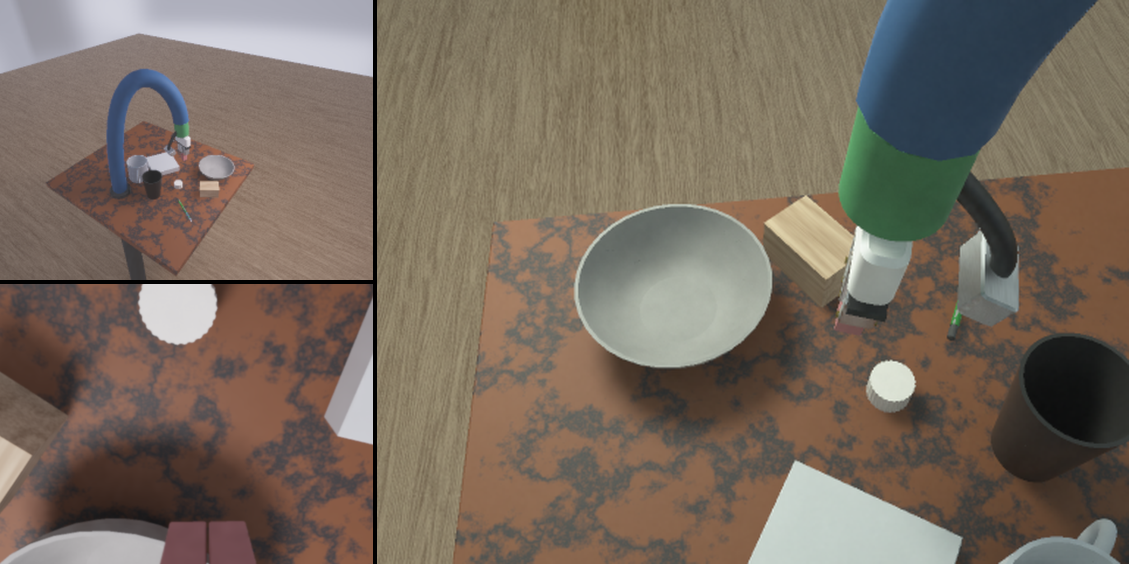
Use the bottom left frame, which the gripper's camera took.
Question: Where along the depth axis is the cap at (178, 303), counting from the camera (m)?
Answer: roughly 0.159 m

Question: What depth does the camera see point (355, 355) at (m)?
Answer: roughly 0.175 m

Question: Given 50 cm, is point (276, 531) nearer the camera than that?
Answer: yep

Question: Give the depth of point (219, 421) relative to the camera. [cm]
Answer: roughly 20.7 cm

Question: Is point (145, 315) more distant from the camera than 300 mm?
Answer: nope

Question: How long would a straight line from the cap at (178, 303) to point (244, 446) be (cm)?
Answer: roughly 9.7 cm

